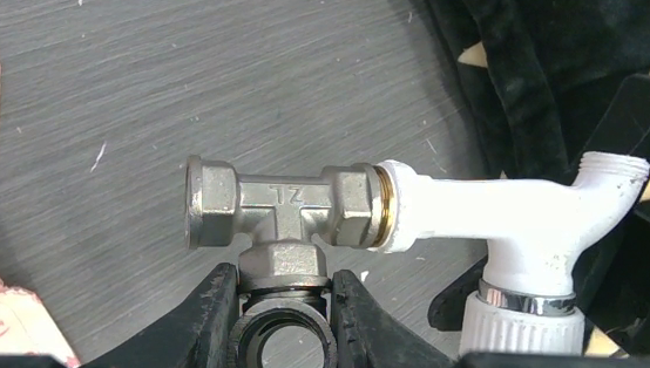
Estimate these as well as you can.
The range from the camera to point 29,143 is 0.34 m.
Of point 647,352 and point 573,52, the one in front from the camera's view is point 647,352.
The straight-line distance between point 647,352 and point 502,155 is 0.33 m.
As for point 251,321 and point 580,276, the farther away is point 580,276.
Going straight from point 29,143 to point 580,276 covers 0.34 m.
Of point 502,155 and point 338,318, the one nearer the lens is point 338,318.
